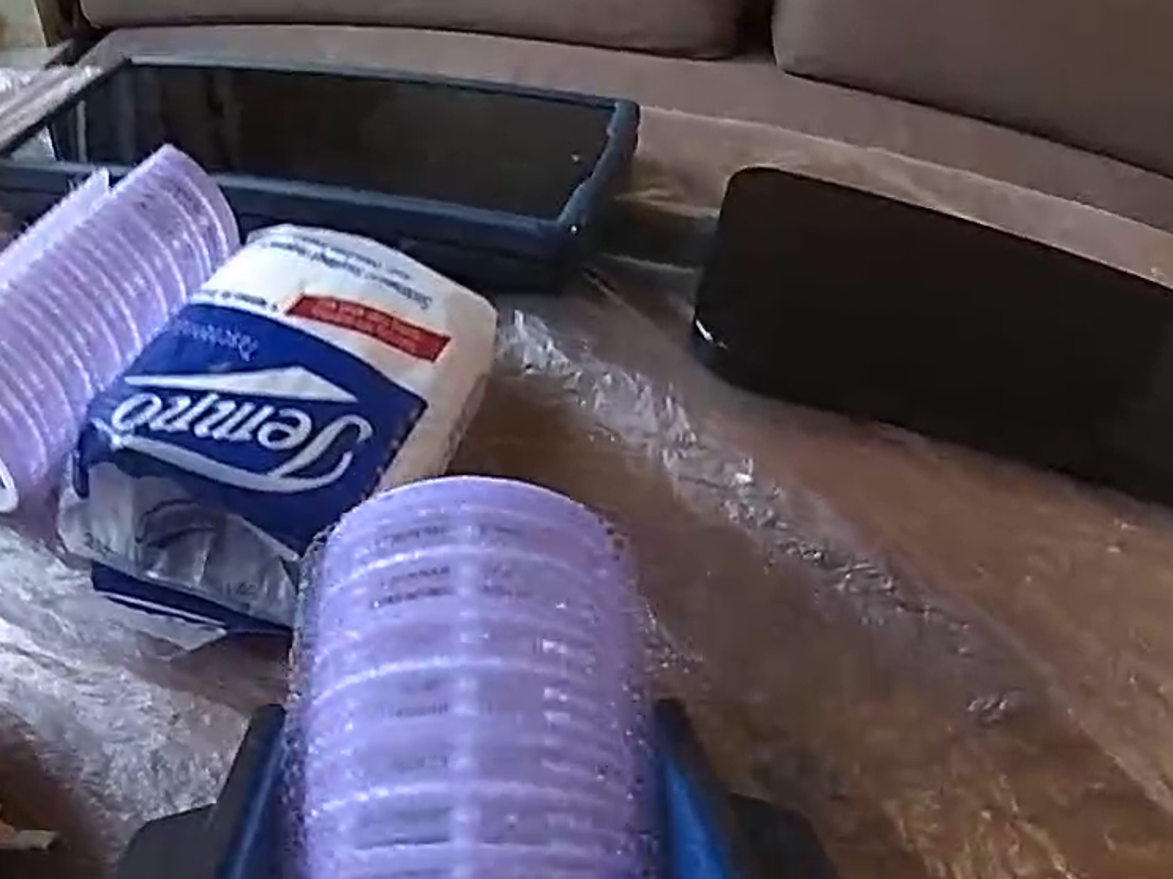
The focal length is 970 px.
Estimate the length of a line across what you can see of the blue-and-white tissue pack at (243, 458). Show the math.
Actual span ≈ 7.8 cm
Edge pixels: (109, 599), (427, 268)
Apparent span = √((427 − 109)² + (599 − 268)²) = 459 px
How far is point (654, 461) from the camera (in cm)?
16.8
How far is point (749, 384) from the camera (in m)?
0.177
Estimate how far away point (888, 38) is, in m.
0.982
